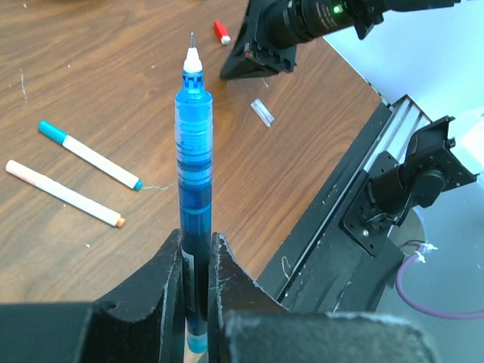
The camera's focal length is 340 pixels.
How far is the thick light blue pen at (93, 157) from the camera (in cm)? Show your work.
Actual span ≈ 12.4 cm
Endpoints: (39, 124), (141, 187)
Span in the image = √((141 - 39)² + (187 - 124)²) = 120 px
Distance = focal length · actual span / span in the image = 340 · 12.4 / 120 = 35.1 cm
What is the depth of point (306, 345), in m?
0.03
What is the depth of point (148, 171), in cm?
38.4
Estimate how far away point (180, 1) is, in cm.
52.9
